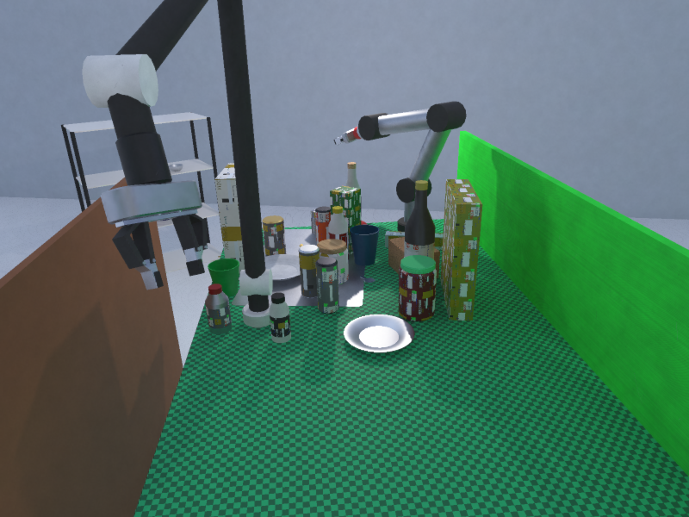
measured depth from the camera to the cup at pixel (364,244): 1.48 m.
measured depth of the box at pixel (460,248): 1.14 m.
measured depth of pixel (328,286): 1.22 m.
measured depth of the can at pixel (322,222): 1.59 m.
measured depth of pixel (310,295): 1.33 m.
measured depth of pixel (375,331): 1.17 m.
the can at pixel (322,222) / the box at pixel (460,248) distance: 0.56 m.
